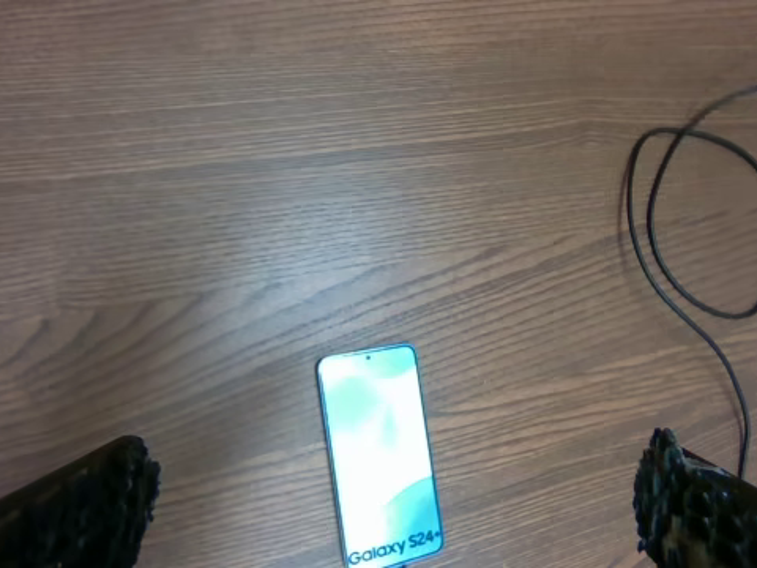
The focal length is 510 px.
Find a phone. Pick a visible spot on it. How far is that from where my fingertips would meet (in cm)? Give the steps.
Where the fingertips would meet: at (397, 466), depth ≈ 9.5 cm
Phone: at (368, 379), depth ≈ 37.9 cm
Forward = object depth − fingertip depth = 37.9 − 9.5 = 28.4 cm
Right of the fingertips ≈ -2.5 cm
Down from the fingertips ≈ 3.6 cm
Distance = √(forward² + right² + down²) = √(28.4² + (-2.5)² + 3.6²) = 28.7 cm
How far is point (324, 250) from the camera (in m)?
0.387
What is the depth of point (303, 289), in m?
0.379
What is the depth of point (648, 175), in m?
0.491
